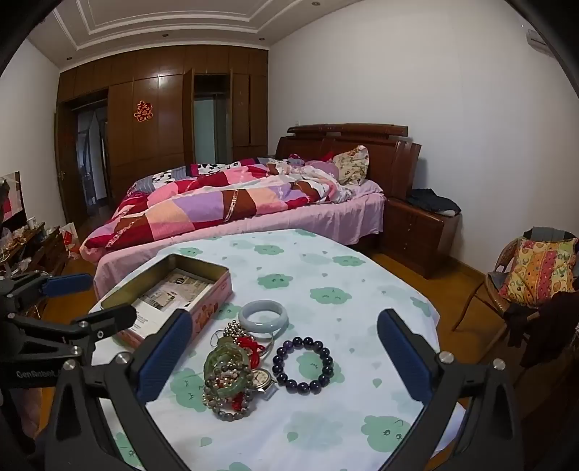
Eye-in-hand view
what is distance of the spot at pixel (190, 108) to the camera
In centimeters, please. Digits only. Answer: 247
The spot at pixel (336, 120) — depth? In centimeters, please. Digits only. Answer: 216
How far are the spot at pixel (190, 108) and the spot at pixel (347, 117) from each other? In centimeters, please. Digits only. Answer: 212
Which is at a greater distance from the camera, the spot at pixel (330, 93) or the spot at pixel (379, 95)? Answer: spot at pixel (330, 93)
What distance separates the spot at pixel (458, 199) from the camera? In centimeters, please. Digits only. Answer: 130
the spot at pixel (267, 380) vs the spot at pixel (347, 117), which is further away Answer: spot at pixel (347, 117)
